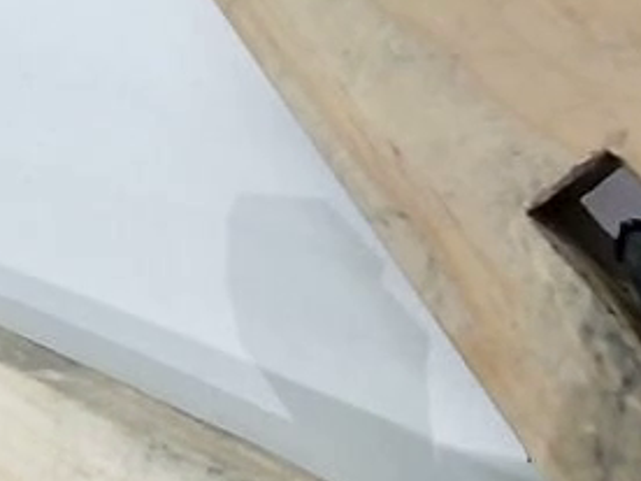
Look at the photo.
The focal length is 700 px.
### Camera distance of the point at 593,119 in cm? A rough figure will do.
9

### The point at 579,203 vs the point at 228,214, which is nearer the lens?
point at 579,203

### Tell me which of the point at 349,368 and the point at 159,317 sits nearer to the lens.
point at 349,368

### does the point at 121,166 sit closer to the lens than the point at 321,126 does
no

